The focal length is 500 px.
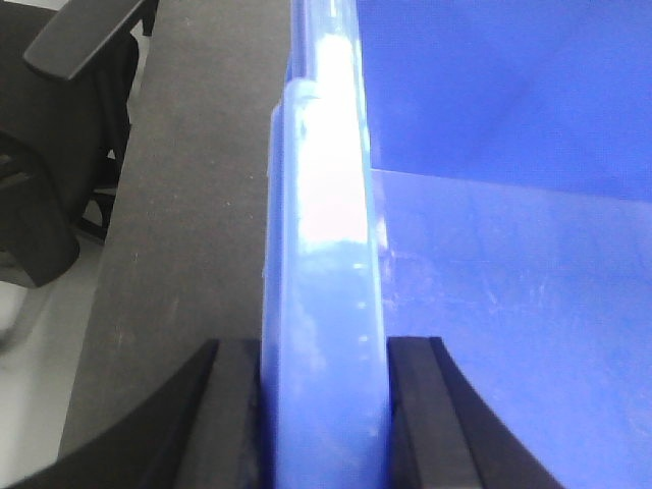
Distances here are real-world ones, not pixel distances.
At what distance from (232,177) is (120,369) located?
0.199 meters

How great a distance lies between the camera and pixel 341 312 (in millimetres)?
91

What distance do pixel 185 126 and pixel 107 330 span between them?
0.717ft

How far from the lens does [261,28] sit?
607 mm

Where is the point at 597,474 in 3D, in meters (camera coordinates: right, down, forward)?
(0.149, 0.134, 0.268)

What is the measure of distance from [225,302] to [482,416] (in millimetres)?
365

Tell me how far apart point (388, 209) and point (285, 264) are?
0.782 feet

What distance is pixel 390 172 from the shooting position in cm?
33.5

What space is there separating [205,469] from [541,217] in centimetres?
32.3

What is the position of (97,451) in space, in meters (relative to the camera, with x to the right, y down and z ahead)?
(-0.029, 0.031, 0.068)

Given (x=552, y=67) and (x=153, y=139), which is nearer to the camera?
(x=552, y=67)

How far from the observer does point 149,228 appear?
0.453m

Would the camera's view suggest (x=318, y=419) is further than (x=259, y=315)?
No

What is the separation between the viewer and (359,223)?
0.100 m

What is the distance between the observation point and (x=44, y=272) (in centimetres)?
89.3

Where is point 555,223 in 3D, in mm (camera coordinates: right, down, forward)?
(162, 1, 342)

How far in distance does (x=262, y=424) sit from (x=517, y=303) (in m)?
0.265

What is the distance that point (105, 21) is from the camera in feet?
2.337

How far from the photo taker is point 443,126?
29.4cm

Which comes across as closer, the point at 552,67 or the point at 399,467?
the point at 399,467

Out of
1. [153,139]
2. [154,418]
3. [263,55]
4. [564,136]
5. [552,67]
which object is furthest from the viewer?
[263,55]

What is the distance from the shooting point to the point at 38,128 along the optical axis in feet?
2.760

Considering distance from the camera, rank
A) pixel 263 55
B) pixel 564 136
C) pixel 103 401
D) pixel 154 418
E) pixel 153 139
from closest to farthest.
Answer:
pixel 154 418 → pixel 564 136 → pixel 103 401 → pixel 153 139 → pixel 263 55
